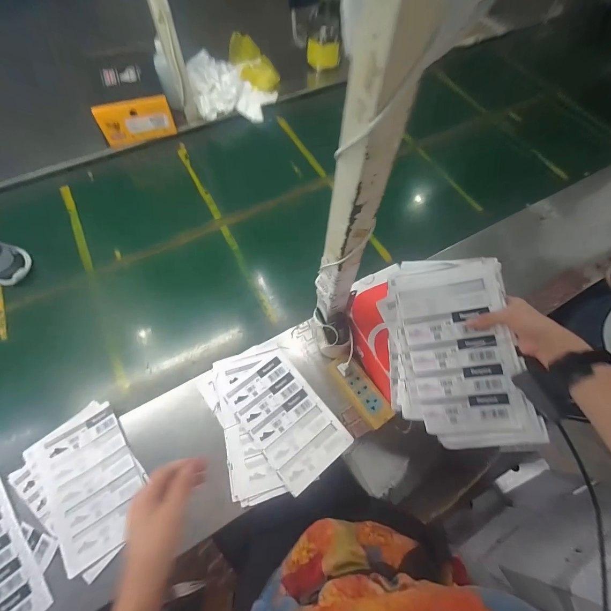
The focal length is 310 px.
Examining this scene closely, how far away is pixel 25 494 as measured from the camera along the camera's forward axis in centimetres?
54.3

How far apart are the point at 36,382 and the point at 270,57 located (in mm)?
1327

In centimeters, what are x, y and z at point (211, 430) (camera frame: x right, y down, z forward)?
(-18.0, 24.0, 59.9)

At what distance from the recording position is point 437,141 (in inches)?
50.27

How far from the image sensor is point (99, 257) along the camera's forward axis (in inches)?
41.19

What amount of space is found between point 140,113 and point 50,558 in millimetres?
1038

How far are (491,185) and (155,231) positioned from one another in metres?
1.29

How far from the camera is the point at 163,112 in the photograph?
3.004ft

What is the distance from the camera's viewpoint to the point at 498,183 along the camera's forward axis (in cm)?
114.2

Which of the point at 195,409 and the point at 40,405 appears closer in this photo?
the point at 195,409

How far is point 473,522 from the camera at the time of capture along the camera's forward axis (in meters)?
0.88

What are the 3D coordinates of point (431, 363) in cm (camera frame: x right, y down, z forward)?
(19.9, 9.1, 48.9)

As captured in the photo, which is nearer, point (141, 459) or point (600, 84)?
point (141, 459)

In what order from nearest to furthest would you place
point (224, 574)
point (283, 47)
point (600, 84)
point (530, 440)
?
point (530, 440) → point (224, 574) → point (283, 47) → point (600, 84)

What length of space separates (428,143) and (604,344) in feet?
3.21

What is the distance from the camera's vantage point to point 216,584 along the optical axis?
2.134 feet

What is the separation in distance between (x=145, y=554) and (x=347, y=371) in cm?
42.0

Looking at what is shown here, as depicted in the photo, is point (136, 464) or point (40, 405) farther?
point (40, 405)

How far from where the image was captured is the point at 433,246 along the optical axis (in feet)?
4.30

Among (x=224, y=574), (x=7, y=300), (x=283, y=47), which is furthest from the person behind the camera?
(x=283, y=47)

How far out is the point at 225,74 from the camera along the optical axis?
0.97m

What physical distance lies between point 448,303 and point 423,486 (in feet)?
2.51

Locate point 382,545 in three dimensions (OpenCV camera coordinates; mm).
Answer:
(112, 346, 448)
